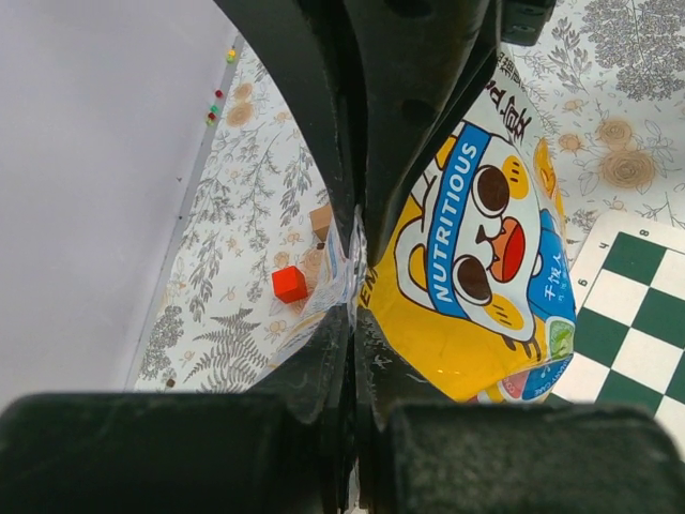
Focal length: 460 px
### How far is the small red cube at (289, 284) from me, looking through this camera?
0.441 m

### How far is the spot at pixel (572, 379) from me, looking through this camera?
0.343 m

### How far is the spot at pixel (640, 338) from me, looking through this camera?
0.338 m

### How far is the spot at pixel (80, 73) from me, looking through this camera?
0.460 m

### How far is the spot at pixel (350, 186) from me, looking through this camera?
0.127 m

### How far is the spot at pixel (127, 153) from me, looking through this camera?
0.516 m

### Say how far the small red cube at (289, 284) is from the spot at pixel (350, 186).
0.322 m

